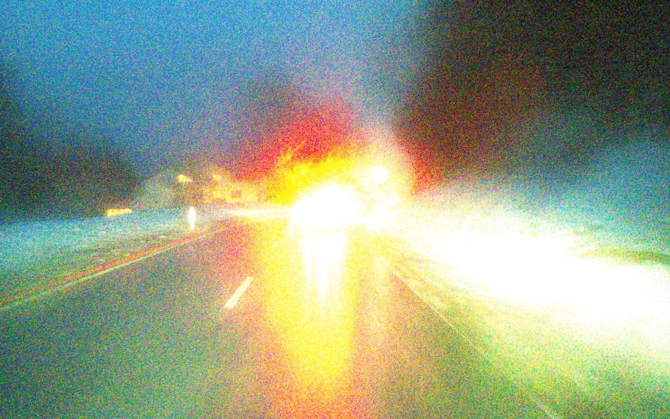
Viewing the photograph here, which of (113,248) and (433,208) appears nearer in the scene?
(113,248)

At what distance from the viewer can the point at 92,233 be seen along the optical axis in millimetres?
22691

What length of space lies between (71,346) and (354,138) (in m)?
24.6

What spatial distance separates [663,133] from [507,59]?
32.8 ft

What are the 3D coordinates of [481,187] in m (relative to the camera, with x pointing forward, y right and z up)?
(23.36, 4.87, 0.69)

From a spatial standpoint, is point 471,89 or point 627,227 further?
point 471,89

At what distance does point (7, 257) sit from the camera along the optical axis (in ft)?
49.6

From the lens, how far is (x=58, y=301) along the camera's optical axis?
33.6ft

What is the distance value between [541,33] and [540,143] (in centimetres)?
287

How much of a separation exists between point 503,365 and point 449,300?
382cm

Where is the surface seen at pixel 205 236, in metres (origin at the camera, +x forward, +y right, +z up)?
(27.50, -5.05, -1.03)

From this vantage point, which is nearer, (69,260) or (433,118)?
(69,260)

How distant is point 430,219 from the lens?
26.2 m

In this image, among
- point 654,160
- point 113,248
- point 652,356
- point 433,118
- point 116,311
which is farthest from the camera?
point 433,118

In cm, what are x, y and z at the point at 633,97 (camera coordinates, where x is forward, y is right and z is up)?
(1450, 613, 220)

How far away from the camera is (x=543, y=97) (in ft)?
66.8

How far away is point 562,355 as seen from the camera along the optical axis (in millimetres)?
6828

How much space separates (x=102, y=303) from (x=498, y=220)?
9.81 metres

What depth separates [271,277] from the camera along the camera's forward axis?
13.5m

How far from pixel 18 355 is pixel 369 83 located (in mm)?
25423

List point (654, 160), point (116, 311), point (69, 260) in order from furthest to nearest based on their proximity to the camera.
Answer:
point (69, 260)
point (654, 160)
point (116, 311)

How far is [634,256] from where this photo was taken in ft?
30.3

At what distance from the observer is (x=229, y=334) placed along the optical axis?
8129mm
